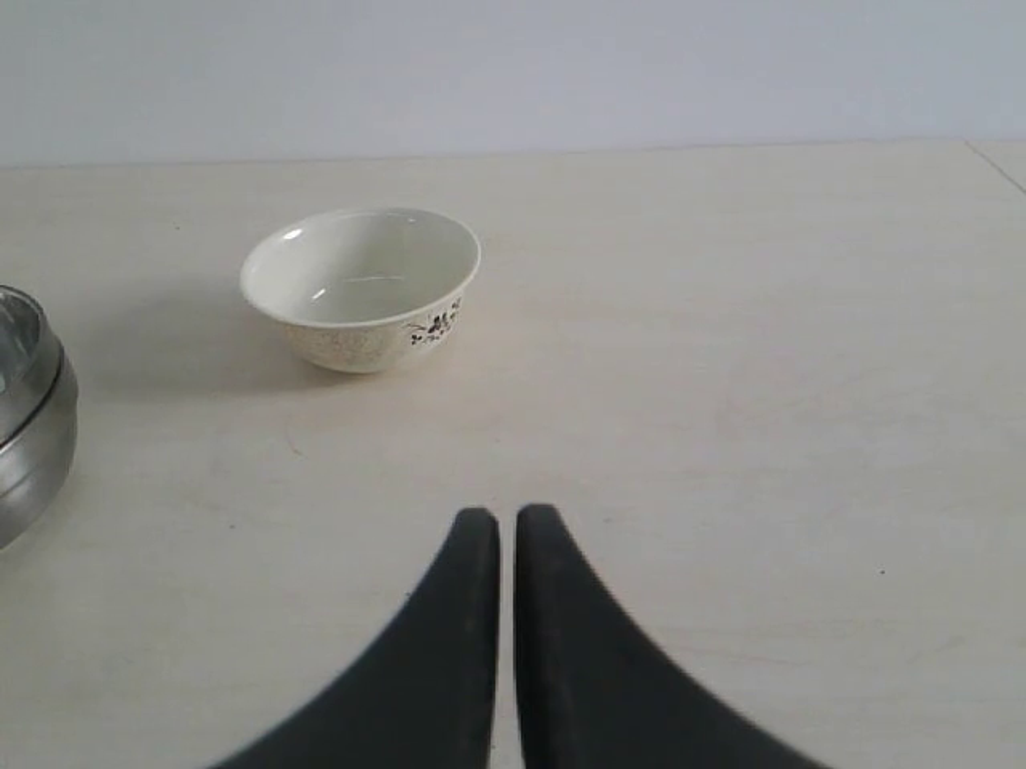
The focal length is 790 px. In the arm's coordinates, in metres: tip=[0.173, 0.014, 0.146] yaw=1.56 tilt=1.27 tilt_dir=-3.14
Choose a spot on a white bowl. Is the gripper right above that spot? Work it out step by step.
White bowl: at (361, 287)
Going straight down, the gripper lands: below the image
Offset right in the image ~ -0.091 m
Offset up in the image ~ 0.323 m
Image right, in the arm's axes = (cos(yaw), sin(yaw)) = (cos(1.56), sin(1.56)) = (0.011, 1.000)
Image up, in the arm's axes = (-sin(yaw), cos(yaw)) = (-1.000, 0.011)
Move = offset right * image right + offset up * image up = -0.091 * (0.011, 1.000) + 0.323 * (-1.000, 0.011) = (-0.324, -0.087) m
Goal = tip + move = (0.173, 0.014) + (-0.324, -0.087) = (-0.151, -0.073) m
Distance to move = sqrt((-0.324)**2 + (-0.087)**2) = 0.335 m
Lined up (within 0.02 m)? 0.335 >= 0.02, so no
